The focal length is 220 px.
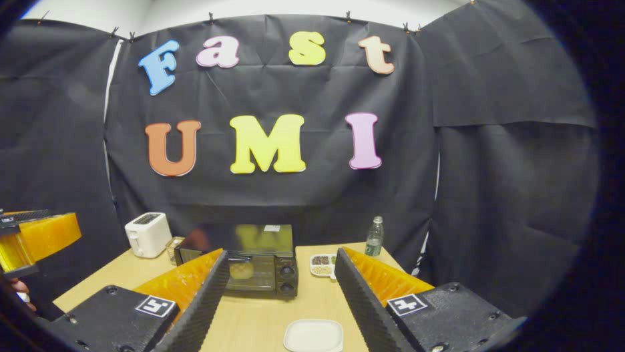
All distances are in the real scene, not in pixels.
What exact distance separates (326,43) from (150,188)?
1.309 metres

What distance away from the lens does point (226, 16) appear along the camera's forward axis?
2.860ft

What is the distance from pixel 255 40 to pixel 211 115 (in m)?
0.557

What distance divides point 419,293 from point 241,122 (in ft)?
3.421

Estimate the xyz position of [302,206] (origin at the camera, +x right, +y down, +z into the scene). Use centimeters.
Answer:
(-4.4, 16.3, 101.9)

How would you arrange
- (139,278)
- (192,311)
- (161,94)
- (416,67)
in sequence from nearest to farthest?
1. (192,311)
2. (139,278)
3. (161,94)
4. (416,67)

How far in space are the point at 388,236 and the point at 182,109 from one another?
1297 mm

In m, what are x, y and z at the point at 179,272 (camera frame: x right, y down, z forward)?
(-0.075, 0.066, 0.096)

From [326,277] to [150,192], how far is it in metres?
0.912

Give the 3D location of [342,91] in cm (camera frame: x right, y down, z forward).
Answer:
(17.2, -49.6, 103.3)

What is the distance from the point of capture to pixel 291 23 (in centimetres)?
95.5

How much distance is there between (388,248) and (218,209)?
93.5 centimetres

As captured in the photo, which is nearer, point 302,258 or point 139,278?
point 139,278

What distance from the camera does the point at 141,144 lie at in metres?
0.802

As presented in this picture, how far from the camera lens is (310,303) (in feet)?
1.756

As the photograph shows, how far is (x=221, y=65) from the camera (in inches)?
35.61

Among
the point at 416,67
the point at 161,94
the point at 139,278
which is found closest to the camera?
the point at 139,278

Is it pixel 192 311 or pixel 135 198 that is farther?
pixel 135 198

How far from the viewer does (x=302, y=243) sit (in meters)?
1.020

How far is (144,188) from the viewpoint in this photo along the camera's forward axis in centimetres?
81.0

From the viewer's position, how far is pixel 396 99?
1048 mm

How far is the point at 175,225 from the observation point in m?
0.888

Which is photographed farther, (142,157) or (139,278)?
(142,157)
